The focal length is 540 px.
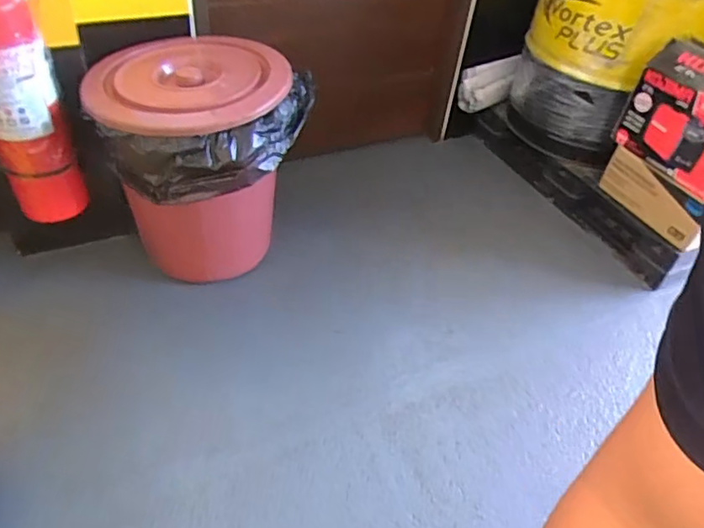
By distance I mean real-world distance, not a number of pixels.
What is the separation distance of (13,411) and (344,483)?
28.49 inches

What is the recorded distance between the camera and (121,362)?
1.330 m

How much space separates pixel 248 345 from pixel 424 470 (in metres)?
0.573

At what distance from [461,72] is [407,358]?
1.179m

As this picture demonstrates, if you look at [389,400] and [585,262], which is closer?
[389,400]

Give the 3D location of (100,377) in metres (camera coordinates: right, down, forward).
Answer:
(-0.601, 0.270, 1.289)

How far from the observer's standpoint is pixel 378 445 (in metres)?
1.226

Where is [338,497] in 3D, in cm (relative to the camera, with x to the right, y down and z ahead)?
(-2.9, 49.9, 115.3)

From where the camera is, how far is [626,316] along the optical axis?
155.3 cm

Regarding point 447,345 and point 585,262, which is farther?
point 585,262

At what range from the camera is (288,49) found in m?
2.078

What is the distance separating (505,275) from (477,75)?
781 mm

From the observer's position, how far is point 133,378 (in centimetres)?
131.3

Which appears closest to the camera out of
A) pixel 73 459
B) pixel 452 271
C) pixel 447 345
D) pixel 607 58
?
pixel 73 459

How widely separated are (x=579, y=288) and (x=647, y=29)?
776 mm

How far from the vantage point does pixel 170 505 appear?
1.148 meters

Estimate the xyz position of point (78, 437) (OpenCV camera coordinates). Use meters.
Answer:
(-0.599, 0.381, 1.183)

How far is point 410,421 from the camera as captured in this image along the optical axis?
1.286 metres

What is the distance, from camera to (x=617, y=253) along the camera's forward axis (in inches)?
68.12

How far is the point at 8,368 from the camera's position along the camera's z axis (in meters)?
1.209

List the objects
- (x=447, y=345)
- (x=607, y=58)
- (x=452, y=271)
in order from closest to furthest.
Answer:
(x=447, y=345) → (x=607, y=58) → (x=452, y=271)

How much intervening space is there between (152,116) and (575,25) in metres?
1.290

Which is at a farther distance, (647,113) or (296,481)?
(647,113)
